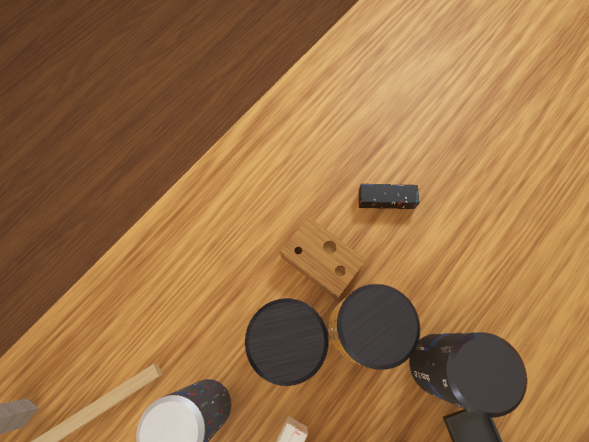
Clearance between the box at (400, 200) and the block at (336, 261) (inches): 2.2 in
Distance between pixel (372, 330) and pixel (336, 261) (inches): 4.4 in
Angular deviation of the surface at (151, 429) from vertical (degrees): 90 degrees
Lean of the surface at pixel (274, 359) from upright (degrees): 90 degrees
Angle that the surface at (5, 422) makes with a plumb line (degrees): 0 degrees
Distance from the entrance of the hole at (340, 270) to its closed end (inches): 0.2 in
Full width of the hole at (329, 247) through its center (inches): 0.6 in
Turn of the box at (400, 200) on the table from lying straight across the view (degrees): 2 degrees
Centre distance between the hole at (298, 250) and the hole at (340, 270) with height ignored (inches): 2.1 in
